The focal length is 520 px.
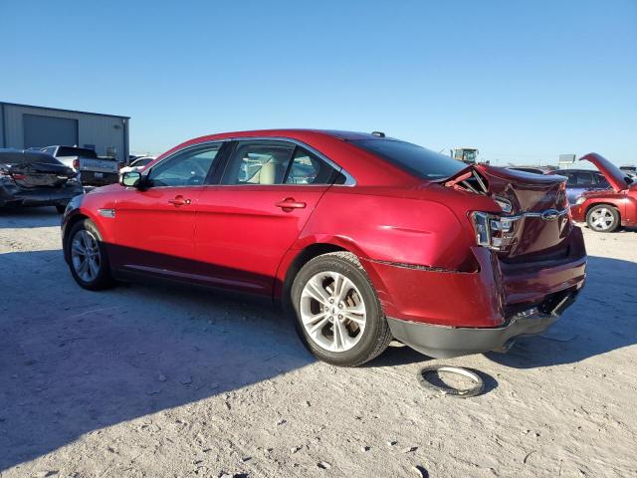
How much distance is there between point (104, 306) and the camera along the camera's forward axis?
4551 millimetres

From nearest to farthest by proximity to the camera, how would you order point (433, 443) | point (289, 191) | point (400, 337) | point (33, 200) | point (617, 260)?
point (433, 443), point (400, 337), point (289, 191), point (617, 260), point (33, 200)

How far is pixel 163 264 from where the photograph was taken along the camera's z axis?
14.5 feet

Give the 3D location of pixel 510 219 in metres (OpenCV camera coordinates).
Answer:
(1.08, -0.11, 2.91)

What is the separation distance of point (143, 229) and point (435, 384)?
2.84 m

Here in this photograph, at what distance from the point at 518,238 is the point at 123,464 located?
237cm

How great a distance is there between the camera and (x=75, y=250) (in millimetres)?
5285

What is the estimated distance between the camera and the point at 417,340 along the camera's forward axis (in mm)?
2951

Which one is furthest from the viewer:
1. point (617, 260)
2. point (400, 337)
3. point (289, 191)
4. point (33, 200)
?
point (33, 200)

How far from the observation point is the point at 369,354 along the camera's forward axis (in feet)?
10.4

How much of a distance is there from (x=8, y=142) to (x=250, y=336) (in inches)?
1239

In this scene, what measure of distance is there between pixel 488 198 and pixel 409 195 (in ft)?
1.43

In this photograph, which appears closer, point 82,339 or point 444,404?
point 444,404

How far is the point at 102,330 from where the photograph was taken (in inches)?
154

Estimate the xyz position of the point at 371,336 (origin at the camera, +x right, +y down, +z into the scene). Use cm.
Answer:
(32, 59, 313)

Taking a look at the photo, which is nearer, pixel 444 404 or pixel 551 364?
pixel 444 404

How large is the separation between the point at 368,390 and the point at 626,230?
11390mm

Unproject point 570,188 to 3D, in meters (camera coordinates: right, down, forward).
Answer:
(6.97, -1.39, 14.25)

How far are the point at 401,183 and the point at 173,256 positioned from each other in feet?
7.04

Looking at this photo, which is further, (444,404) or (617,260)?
(617,260)

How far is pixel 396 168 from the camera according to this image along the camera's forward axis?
3.30 m

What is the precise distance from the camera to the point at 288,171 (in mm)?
3734

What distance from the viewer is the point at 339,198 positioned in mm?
3299
